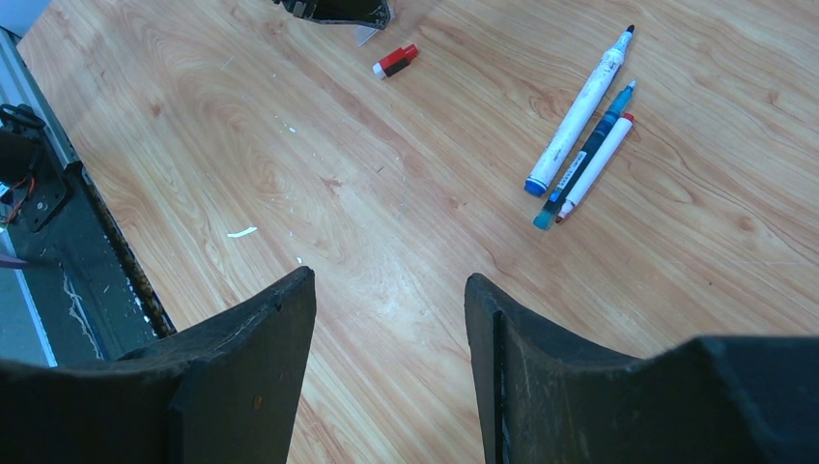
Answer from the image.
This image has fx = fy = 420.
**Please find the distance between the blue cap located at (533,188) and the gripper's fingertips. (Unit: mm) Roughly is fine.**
172

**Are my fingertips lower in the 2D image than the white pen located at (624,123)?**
yes

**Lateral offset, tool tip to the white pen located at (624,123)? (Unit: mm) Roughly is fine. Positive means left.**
-152

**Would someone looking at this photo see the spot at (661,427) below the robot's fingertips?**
yes

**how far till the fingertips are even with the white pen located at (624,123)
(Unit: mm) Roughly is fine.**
150

